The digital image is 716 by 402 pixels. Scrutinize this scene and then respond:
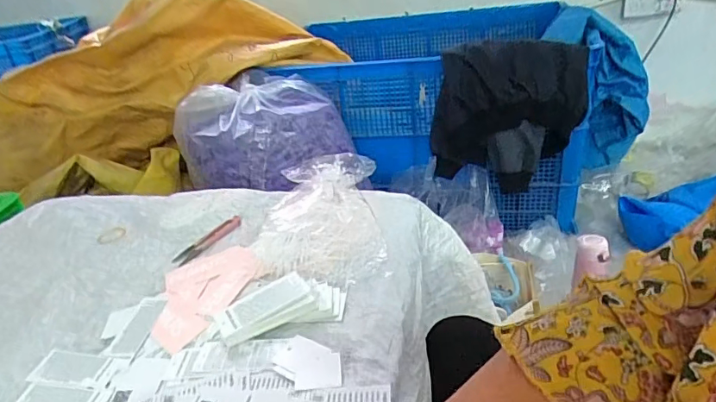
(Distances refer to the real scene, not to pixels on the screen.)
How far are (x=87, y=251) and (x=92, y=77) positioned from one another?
0.810 meters

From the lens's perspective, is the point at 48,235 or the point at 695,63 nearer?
the point at 48,235

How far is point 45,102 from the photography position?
4.244 feet

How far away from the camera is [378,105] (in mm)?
1299

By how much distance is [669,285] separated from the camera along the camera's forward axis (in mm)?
253

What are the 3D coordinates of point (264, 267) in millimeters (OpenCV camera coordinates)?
(-105, 75, 545)

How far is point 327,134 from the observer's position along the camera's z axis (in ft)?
3.809

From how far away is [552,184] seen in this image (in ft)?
4.476

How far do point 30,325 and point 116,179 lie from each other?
698 millimetres

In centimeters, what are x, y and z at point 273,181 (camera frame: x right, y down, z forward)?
(-19.5, -4.5, 111.5)

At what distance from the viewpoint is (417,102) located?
51.31 inches

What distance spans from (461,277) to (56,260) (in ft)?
1.840

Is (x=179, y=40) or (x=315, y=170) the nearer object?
(x=315, y=170)

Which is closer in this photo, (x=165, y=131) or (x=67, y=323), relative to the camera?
(x=67, y=323)

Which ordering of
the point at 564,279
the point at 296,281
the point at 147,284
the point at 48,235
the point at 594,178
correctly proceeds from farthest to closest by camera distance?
the point at 594,178
the point at 564,279
the point at 48,235
the point at 147,284
the point at 296,281

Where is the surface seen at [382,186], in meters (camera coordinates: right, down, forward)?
(0.067, -0.039, 1.326)

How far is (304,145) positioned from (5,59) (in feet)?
3.523

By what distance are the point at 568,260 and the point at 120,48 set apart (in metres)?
1.265

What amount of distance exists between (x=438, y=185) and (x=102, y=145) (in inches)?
36.38

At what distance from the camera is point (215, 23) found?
1.176 metres

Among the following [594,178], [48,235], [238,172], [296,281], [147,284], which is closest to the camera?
[296,281]

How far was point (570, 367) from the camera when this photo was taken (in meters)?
0.274

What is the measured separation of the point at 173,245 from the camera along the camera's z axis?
0.642 metres
